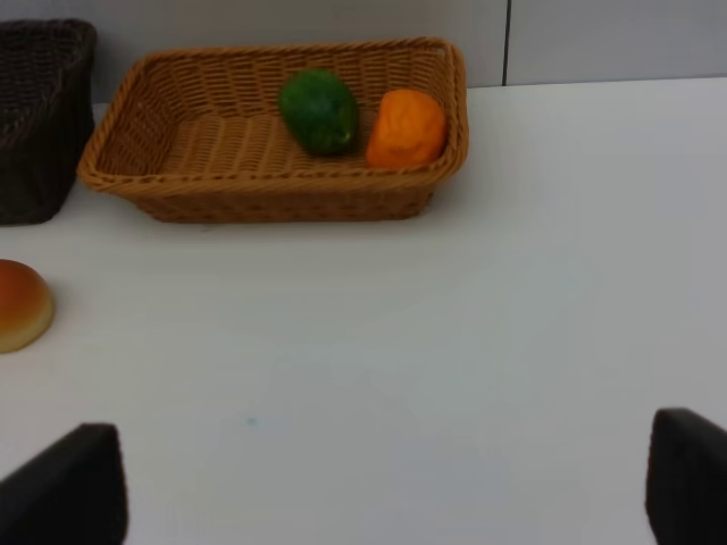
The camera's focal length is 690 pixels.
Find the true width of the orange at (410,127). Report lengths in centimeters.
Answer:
5 cm
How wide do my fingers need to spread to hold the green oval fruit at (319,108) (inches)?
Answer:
2 in
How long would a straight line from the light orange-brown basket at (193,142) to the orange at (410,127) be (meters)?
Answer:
0.24 m
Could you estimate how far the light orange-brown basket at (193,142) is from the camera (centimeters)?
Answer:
64 cm
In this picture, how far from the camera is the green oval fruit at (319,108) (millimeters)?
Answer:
561 mm
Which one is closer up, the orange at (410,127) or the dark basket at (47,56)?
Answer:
The orange
